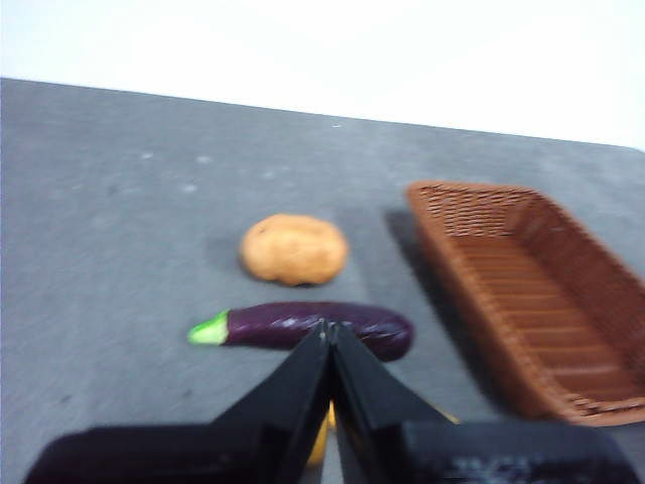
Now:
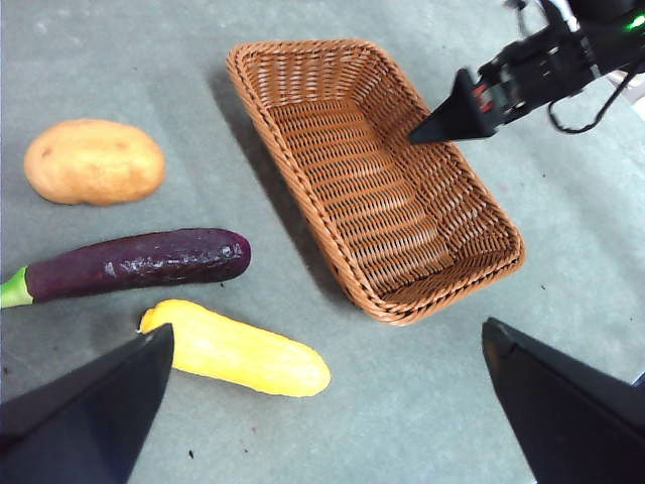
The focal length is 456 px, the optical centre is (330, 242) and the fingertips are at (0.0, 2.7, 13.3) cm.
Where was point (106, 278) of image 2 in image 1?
[287, 329]
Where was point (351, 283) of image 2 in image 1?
[526, 371]
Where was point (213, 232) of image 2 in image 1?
[380, 311]
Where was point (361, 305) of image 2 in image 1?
[536, 394]
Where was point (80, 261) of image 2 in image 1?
[268, 312]
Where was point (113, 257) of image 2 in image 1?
[295, 313]
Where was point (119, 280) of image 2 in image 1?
[297, 333]
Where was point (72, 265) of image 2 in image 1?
[261, 314]
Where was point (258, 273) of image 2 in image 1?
[417, 365]
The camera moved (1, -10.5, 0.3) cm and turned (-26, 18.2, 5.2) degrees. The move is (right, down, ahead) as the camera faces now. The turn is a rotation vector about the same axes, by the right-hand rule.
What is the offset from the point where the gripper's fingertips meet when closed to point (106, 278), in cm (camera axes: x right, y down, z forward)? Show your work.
In image 1: (287, 329)
Lens distortion: small
Without the rotation = (287, 329) rotated by (26, -18.2, -5.2) degrees = (126, 126)
Parallax in y = 126 - 278 = -152 px
Pixels from centre = 126 - 242 = -116 px
Depth = (focal length · move down - pixels from centre · move ahead) / parallax = (456 · (-10.5) - (-116) · 0.3) / (-152) = (-4788 - (-34.8)) / (-152) = -4753.2 / (-152) = 31.3 cm
Right of the camera ≈ -15.2 cm
Down from the camera ≈ 2.4 cm
Offset = (right, down, depth) - fingertips = (-15.2, 2.4, 31.3) - (0.0, 2.7, 13.3) = (-15.2, -0.3, 18.0) cm
Between the fingers? no
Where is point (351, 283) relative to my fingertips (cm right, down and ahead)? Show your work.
In image 1: (526, 371)
Lens distortion: small
Without the rotation = (526, 371) rotated by (26, -18.2, -5.2) degrees = (367, 146)
Parallax in y = 146 - 283 = -137 px
Pixels from centre = 146 - 242 = -96 px
Depth = (focal length · move down - pixels from centre · move ahead) / parallax = (456 · (-10.5) - (-96) · 0.3) / (-137) = (-4788 - (-28.8)) / (-137) = -4759.2 / (-137) = 34.7 cm
Right of the camera = (x - centre x) · depth / focal length = (351 - 330) · 34.7 / 456 = 1.6 cm
Down from the camera = (y - centre y) · depth / focal length = (283 - 242) · 34.7 / 456 = 3.1 cm
Offset = (right, down, depth) - fingertips = (1.6, 3.1, 34.7) - (0.0, 2.7, 13.3) = (1.6, 0.4, 21.4) cm
Between the fingers? no
